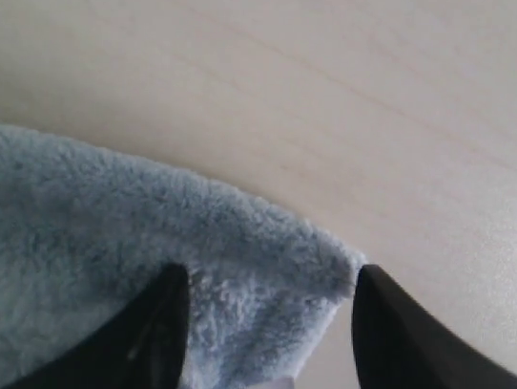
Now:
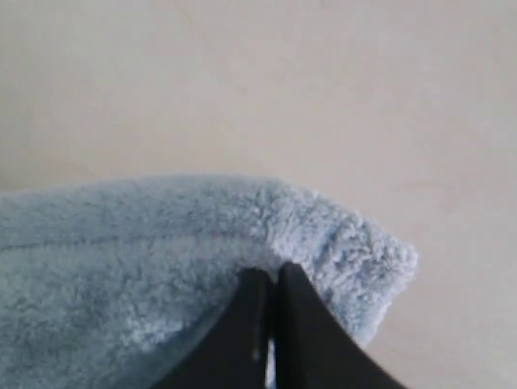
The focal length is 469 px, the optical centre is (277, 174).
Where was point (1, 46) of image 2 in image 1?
out of view
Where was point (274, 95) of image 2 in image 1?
out of view
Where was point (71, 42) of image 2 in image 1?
out of view
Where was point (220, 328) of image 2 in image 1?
on the gripper
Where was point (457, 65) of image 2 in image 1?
out of view
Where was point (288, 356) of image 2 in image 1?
on the gripper
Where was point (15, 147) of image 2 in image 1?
out of view
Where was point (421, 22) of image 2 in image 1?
out of view
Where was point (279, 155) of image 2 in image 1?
out of view
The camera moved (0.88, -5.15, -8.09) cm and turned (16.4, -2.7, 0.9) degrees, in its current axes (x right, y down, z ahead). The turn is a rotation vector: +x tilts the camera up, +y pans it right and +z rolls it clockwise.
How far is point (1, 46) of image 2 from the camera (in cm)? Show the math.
Match in image 1: out of view, so can't triangulate
Depth ~ 17.6 cm
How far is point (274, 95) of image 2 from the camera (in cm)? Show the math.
Match in image 1: out of view, so can't triangulate
Depth ~ 19.6 cm
